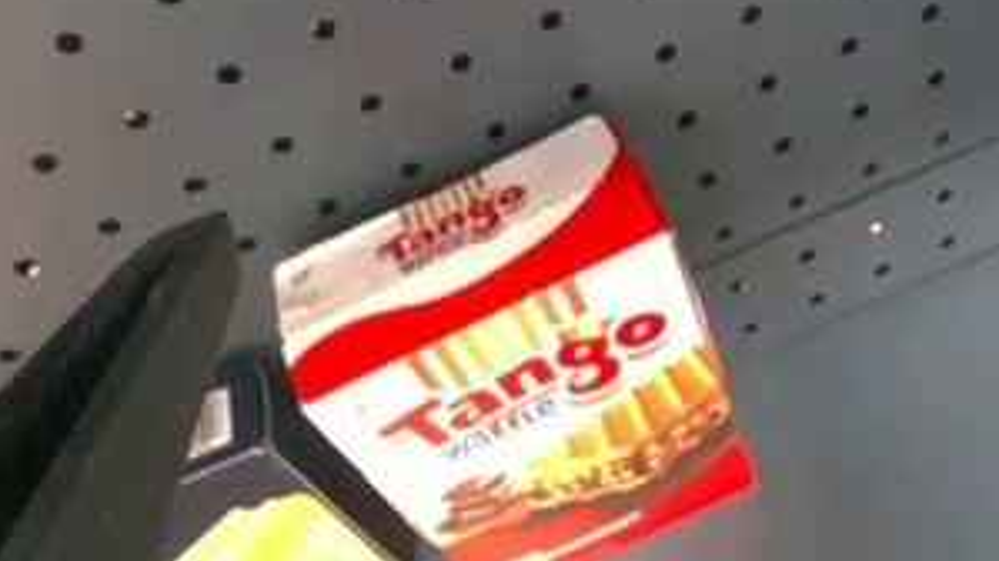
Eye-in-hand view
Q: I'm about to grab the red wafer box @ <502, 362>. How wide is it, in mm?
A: My estimate is 98mm.
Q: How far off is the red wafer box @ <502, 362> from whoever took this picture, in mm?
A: I'd say 275mm.
